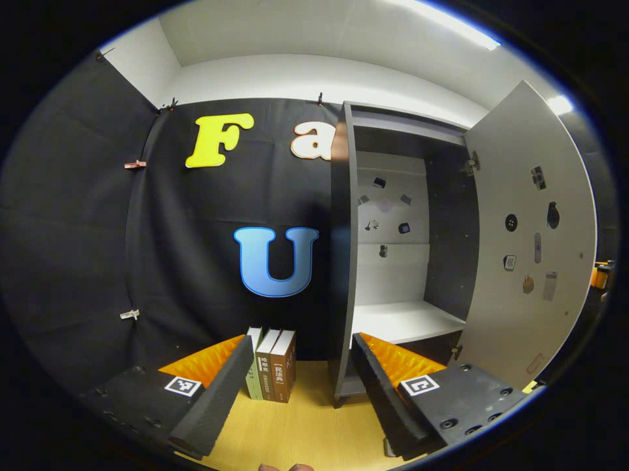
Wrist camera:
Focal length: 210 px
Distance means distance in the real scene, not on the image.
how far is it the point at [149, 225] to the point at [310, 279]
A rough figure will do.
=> Close to 715 millimeters.
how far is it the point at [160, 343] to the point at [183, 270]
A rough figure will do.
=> Close to 435 millimeters.
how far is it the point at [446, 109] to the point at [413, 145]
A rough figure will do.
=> Close to 924 millimeters.
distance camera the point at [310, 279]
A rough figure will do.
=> It's roughly 808 millimeters from the lens.
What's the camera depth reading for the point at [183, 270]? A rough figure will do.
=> Close to 701 millimeters.
